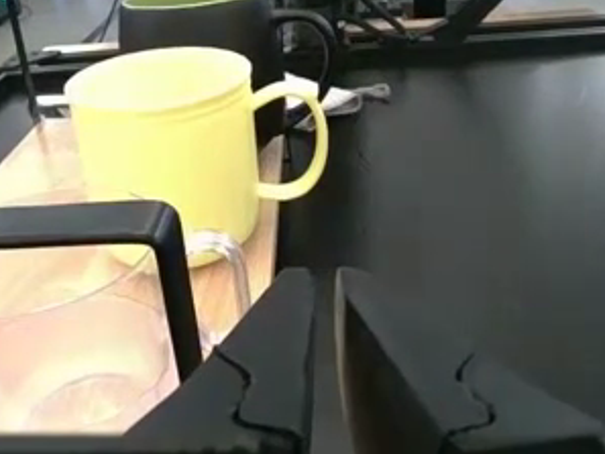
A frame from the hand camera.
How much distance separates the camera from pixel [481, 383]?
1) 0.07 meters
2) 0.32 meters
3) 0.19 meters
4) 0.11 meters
1
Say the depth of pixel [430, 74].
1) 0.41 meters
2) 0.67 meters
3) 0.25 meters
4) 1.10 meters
2
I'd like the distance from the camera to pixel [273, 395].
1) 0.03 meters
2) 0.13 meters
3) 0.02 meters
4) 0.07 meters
4
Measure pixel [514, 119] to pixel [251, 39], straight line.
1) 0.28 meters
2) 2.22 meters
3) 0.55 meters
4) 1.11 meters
1
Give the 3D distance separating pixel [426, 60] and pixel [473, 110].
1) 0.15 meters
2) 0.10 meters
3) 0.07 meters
1
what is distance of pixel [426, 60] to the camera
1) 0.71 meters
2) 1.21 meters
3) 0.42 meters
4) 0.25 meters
1
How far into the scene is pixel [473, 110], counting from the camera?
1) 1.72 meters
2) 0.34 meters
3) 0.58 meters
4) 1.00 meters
3
